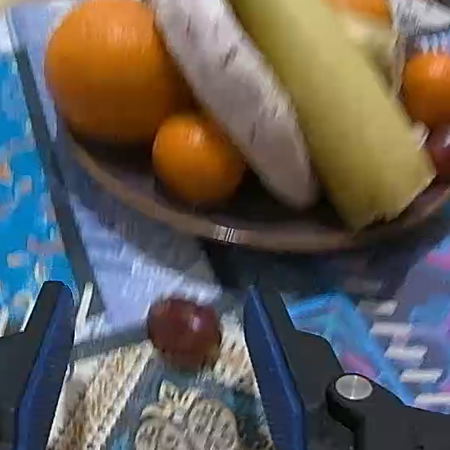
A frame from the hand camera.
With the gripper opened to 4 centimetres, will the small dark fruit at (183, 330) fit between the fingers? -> yes
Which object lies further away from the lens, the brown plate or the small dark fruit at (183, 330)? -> brown plate
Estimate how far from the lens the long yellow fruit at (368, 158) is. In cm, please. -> 14.0
